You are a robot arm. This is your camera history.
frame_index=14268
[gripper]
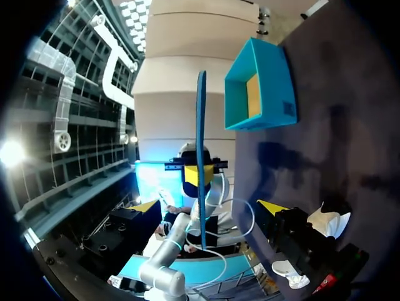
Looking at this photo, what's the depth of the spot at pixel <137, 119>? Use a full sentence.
The spot at pixel <137, 119> appears at a camera distance of 1.61 meters.
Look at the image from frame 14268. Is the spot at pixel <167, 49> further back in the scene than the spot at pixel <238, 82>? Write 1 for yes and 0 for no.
1
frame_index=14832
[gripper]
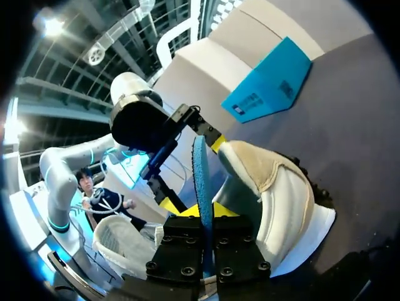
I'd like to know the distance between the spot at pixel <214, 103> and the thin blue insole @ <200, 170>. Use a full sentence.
From the spot at pixel <214, 103> to the thin blue insole @ <200, 170> it is 1.70 meters.
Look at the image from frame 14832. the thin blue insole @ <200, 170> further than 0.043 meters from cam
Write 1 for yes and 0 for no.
1
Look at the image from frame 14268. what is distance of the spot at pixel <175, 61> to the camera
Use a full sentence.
The estimated depth of the spot at pixel <175, 61> from the camera is 1.54 meters.
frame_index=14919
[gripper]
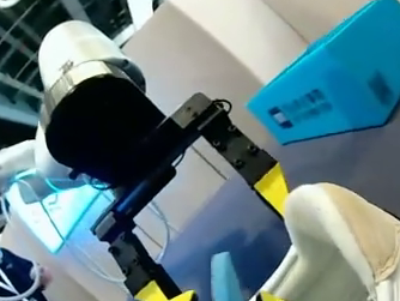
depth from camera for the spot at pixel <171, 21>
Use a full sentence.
The distance between the lens and the spot at pixel <171, 21> is 1.64 meters.
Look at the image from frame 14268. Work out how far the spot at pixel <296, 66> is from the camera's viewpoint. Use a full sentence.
The distance between the lens and the spot at pixel <296, 66> is 0.28 meters.
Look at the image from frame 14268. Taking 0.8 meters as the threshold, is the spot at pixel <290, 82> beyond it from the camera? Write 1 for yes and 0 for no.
0
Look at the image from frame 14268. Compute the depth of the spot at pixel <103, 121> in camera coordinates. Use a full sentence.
The range from the camera to the spot at pixel <103, 121> is 4.07 meters.
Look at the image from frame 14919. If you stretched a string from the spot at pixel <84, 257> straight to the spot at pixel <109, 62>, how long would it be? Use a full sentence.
The straight-line distance between the spot at pixel <84, 257> and the spot at pixel <109, 62> is 1.88 meters.
